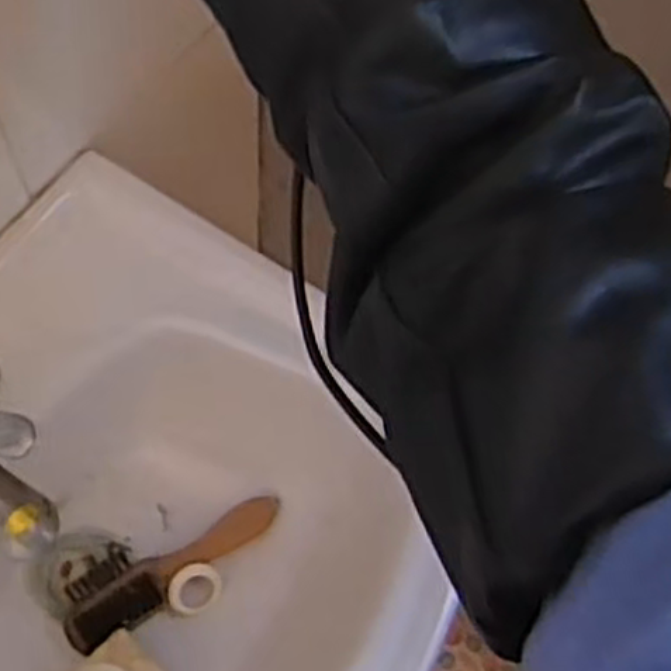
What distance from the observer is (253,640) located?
713 millimetres

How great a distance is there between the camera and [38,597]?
0.743 metres

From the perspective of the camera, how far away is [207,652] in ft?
2.358

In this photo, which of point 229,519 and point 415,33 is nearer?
point 415,33

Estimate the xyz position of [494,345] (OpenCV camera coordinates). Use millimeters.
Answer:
(42, 2, 283)

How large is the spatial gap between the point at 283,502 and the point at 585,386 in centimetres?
50.0

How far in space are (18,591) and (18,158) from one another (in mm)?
312

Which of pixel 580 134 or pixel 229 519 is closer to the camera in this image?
pixel 580 134

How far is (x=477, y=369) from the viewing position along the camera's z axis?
0.286m

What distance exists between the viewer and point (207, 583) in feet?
2.418

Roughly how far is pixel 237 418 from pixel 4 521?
0.203m

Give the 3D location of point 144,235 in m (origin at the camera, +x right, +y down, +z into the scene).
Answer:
(-0.132, -0.069, 0.697)

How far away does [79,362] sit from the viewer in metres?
0.718

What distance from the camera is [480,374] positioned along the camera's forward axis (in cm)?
28.4

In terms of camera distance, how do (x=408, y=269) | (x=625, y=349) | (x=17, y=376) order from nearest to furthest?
(x=625, y=349) < (x=408, y=269) < (x=17, y=376)

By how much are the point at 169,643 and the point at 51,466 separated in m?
0.151

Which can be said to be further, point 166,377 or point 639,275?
point 166,377

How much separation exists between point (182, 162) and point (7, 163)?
0.123 m

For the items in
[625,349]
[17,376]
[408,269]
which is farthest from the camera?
[17,376]

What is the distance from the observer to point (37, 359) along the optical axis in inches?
28.01

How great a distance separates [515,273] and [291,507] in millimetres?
482

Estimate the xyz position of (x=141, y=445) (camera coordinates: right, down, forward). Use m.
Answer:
(-0.142, 0.080, 0.745)

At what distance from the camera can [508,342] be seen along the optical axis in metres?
0.280
